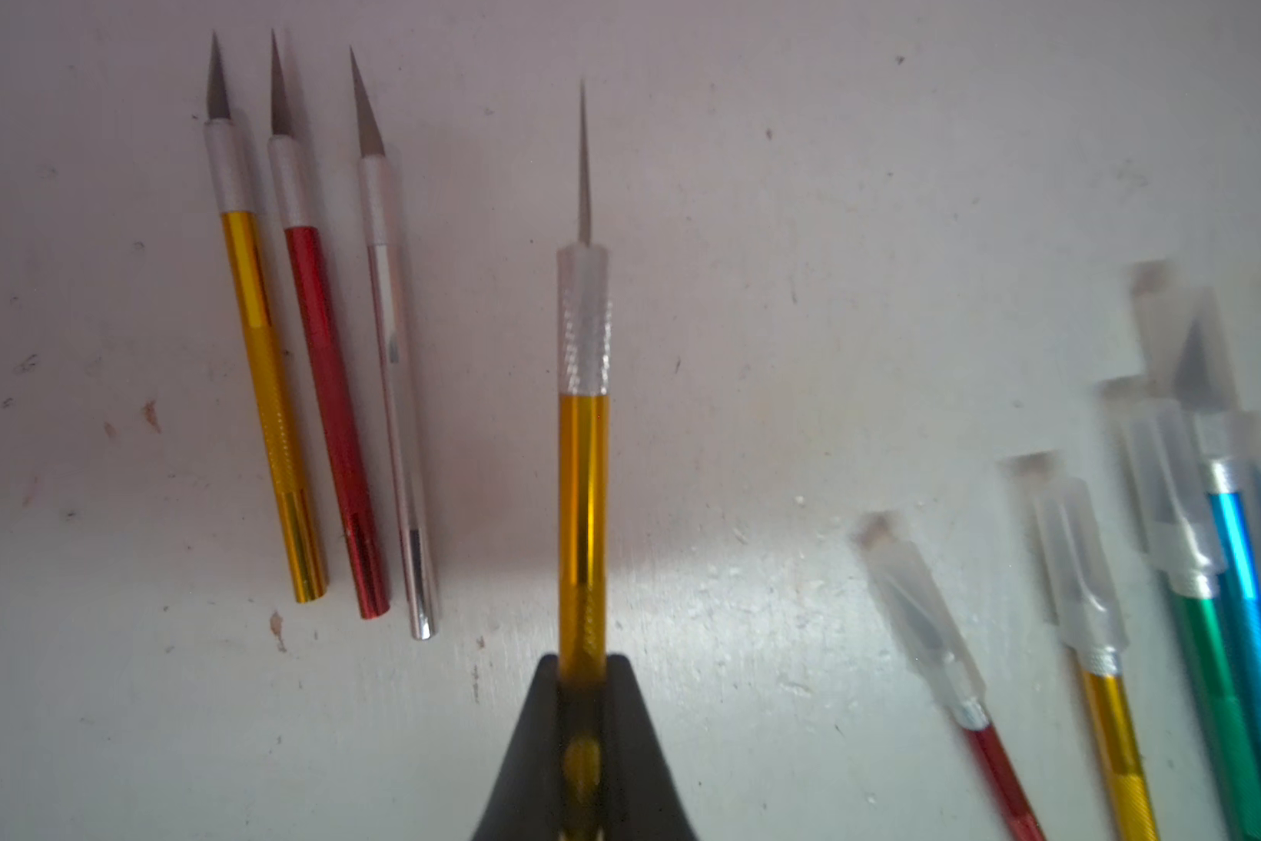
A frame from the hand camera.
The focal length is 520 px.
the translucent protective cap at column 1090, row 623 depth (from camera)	5 in
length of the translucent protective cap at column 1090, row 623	2 in
